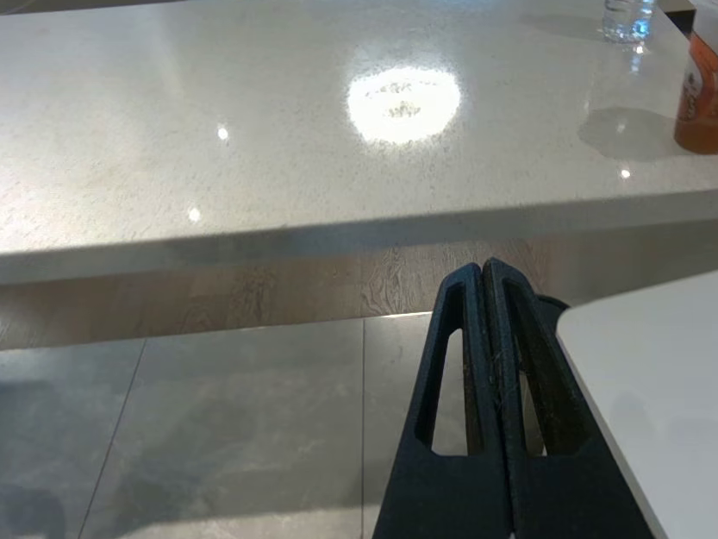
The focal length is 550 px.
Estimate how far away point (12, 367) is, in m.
1.448
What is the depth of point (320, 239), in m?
0.502
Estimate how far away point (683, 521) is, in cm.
40.2
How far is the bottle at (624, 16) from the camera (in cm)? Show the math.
Real span ≈ 5.8 cm
Edge pixels: (604, 16), (652, 16)
Span in the image = 652 - 604 = 48 px
Distance from the camera = focal length * real span / span in the image = 550 * 5.8 / 48 = 66.5 cm
